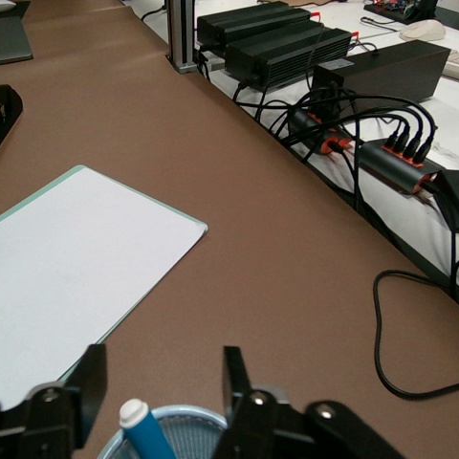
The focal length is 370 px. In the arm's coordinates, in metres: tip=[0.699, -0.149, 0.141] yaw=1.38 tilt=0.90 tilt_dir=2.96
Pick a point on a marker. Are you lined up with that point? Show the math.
Marker: pixel (142, 431)
Spot straight below the gripper: (171, 400)
Gap right in the image ~ -0.011 m
Gap up in the image ~ -0.021 m
Image right, in the arm's axes = (cos(yaw), sin(yaw)) = (cos(1.38), sin(1.38)) = (0.190, 0.982)
Image up, in the arm's axes = (-sin(yaw), cos(yaw)) = (-0.982, 0.190)
Move = gap right * image right + gap up * image up = -0.011 * (0.190, 0.982) + (-0.021) * (-0.982, 0.190) = (0.019, -0.015) m
New position = tip + move = (0.699, -0.149) + (0.019, -0.015) = (0.718, -0.164) m
Length of the move = sqrt(0.019**2 + (-0.015)**2) = 0.024 m
Lined up (within 0.02 m)? 0.024 >= 0.02, so no
